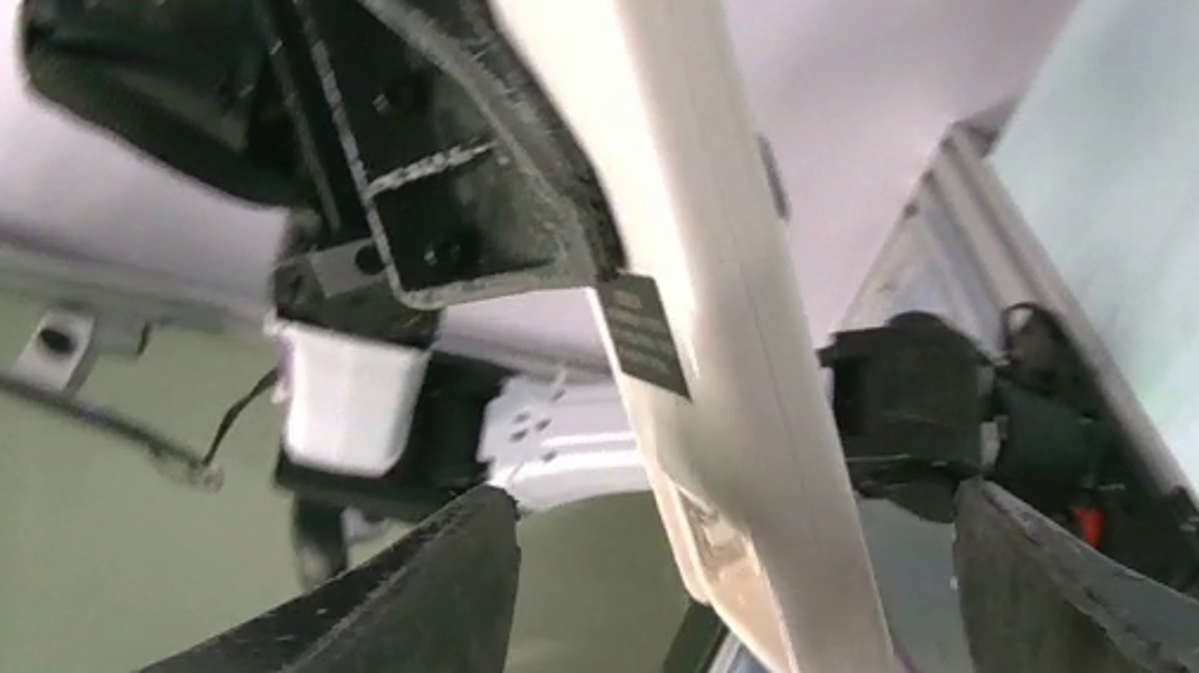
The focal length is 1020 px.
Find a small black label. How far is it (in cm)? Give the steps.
Location: (631, 299)
Edge pixels: (622, 275), (656, 386)
Apparent size = √((656 - 622)² + (386 - 275)²) = 116 px
Real size ≈ 1.7 cm
Distance from the camera = focal length × real size / apparent size = 1020 × 1.7 / 116 = 14.9 cm
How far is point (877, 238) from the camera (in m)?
0.816
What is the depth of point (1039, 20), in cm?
71.1
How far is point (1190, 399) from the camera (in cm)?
48.4
